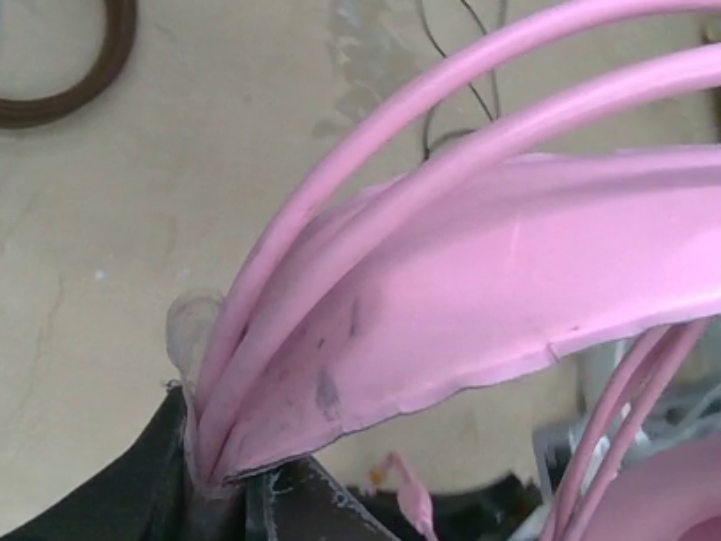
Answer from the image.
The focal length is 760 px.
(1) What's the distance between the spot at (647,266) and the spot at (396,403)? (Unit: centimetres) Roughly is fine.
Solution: ~4 centimetres.
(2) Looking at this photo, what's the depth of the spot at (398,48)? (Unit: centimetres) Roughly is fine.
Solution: ~59 centimetres.
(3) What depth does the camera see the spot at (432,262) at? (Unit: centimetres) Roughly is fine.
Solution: ~10 centimetres.
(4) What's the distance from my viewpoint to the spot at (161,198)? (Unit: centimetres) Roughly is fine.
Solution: ~48 centimetres.
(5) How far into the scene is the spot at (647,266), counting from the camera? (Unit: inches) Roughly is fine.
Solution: ~4 inches.
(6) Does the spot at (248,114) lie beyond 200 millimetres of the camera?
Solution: Yes.
